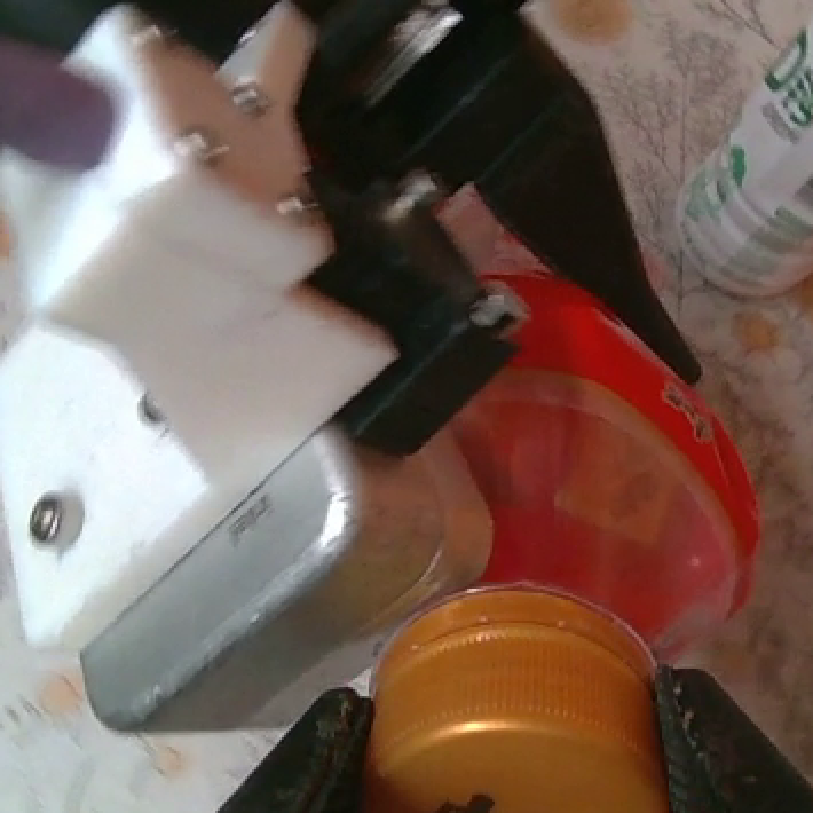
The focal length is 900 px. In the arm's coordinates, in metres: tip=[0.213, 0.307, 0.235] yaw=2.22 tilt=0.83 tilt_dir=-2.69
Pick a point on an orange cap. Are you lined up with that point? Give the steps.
Orange cap: at (509, 786)
Where the gripper would land if it went straight down: (507, 723)
Error right in the picture ≈ -0.003 m
Error up in the picture ≈ -0.005 m
Picture right, in the arm's axes = (cos(yaw), sin(yaw)) = (cos(2.22), sin(2.22)) = (-0.605, 0.797)
Picture up, in the arm's axes = (-sin(yaw), cos(yaw)) = (-0.797, -0.605)
Move = error right × picture right + error up × picture up = -0.003 × (-0.605, 0.797) + (-0.005) × (-0.797, -0.605) = (0.006, 0.001) m
Target = tip + move = (0.213, 0.307) + (0.006, 0.001) = (0.219, 0.308) m
Length of the move = √(0.006² + 0.001²) = 0.006 m
Lined up (within 0.02 m)? 0.006 < 0.02, so yes
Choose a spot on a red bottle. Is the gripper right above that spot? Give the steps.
Red bottle: at (612, 486)
Where the gripper would land if it went straight down: (507, 723)
Error right in the picture ≈ 0.016 m
Error up in the picture ≈ 0.029 m
Picture right, in the arm's axes = (cos(yaw), sin(yaw)) = (cos(2.22), sin(2.22)) = (-0.605, 0.797)
Picture up, in the arm's axes = (-sin(yaw), cos(yaw)) = (-0.797, -0.605)
Move = error right × picture right + error up × picture up = 0.016 × (-0.605, 0.797) + 0.029 × (-0.797, -0.605) = (-0.033, -0.005) m
Target = tip + move = (0.213, 0.307) + (-0.033, -0.005) = (0.180, 0.302) m
Length of the move = √((-0.033)² + (-0.005)²) = 0.033 m
Lined up (within 0.02 m)? 0.033 ≥ 0.02, so no
